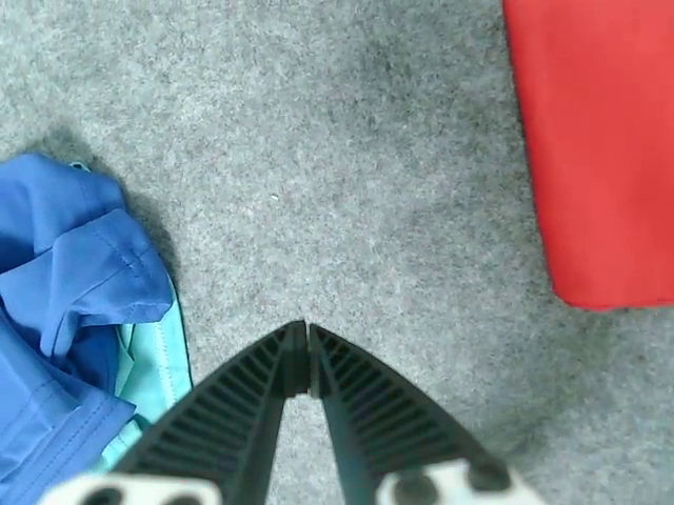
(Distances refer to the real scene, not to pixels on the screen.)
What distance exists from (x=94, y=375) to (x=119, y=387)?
18 millimetres

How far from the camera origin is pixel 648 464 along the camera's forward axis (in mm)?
215

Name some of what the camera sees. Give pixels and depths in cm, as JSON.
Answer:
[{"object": "teal shirt", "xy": [158, 364], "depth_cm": 19.7}, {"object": "red shirt", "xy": [600, 147], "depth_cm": 17.6}, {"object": "crumpled blue shirt", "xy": [64, 285], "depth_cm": 16.6}]

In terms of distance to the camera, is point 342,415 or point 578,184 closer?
point 342,415

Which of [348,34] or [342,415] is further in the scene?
[348,34]

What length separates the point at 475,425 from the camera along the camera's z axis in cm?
21.2

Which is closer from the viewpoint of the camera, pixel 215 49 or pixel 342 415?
pixel 342 415

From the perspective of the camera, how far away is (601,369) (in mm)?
204

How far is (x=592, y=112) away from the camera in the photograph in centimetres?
17.5

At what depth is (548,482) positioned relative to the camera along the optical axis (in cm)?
21.8

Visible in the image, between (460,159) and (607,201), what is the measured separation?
0.185 ft

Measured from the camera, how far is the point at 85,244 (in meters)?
0.17

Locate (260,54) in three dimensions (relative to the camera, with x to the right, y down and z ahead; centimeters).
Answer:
(-2.4, -6.9, 17.2)

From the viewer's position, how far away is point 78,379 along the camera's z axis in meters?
0.17

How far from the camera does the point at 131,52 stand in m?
0.18

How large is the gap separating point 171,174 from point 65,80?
0.172 feet

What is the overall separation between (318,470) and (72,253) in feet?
0.46

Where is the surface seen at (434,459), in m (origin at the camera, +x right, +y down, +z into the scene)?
(0.018, 0.035, 0.080)
